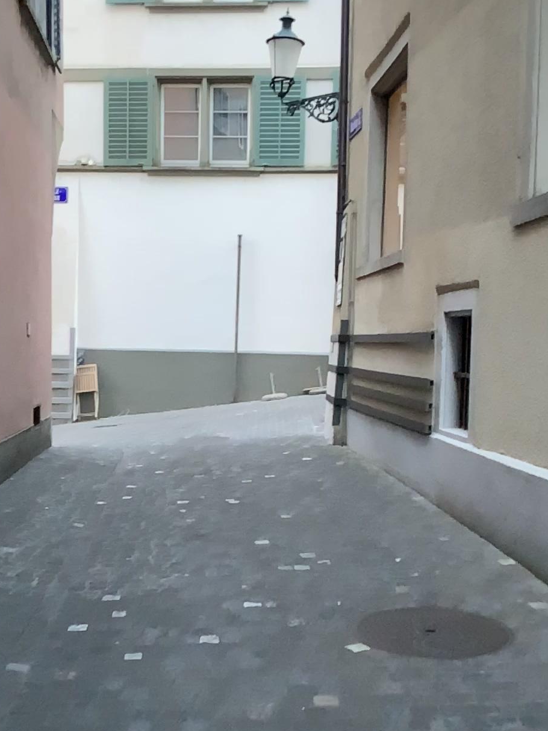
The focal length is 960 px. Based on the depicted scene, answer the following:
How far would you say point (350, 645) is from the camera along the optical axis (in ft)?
13.5

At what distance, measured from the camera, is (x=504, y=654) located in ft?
13.0

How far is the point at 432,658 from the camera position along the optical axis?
3928 mm

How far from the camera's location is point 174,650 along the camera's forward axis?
13.3ft
